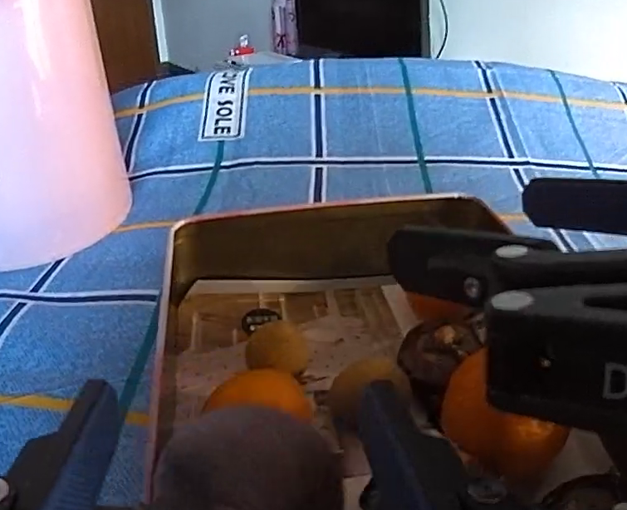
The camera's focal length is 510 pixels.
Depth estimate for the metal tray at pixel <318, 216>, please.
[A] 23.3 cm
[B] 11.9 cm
A
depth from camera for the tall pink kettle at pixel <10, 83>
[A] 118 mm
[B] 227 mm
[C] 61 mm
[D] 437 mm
B
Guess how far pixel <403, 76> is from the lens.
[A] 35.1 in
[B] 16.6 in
B
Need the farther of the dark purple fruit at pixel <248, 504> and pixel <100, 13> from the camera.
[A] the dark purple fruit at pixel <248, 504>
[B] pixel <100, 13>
B
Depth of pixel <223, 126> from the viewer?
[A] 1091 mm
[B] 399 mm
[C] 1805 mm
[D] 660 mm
B
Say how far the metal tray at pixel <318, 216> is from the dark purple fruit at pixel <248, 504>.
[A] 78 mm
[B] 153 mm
B
